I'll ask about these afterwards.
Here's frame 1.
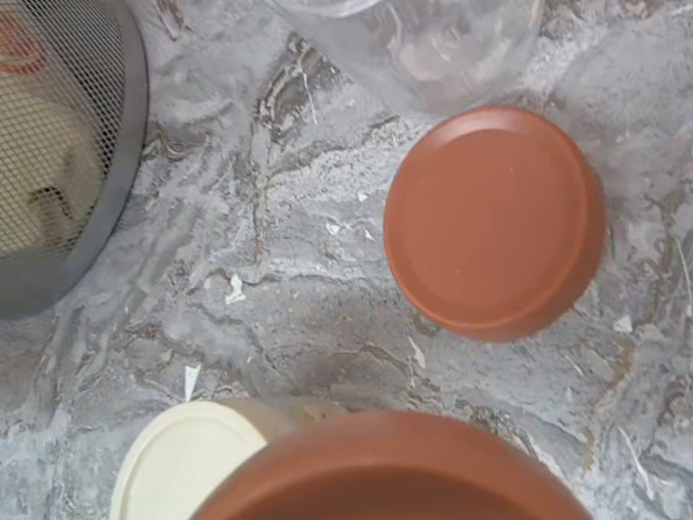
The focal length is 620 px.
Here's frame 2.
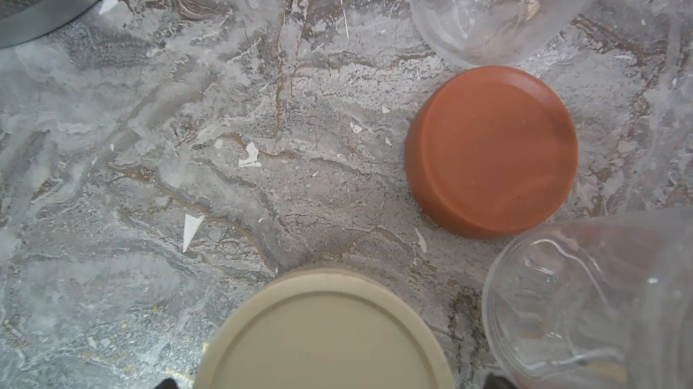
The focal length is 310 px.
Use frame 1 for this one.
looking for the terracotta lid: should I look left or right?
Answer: right
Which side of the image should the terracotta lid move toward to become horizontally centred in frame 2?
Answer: left
